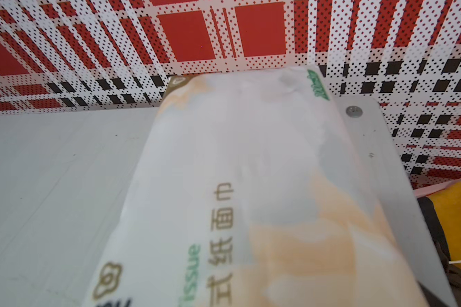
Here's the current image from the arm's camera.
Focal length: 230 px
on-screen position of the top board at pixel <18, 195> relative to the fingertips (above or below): Above.
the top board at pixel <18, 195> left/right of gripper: Left.
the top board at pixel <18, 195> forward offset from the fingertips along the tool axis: 7 cm.
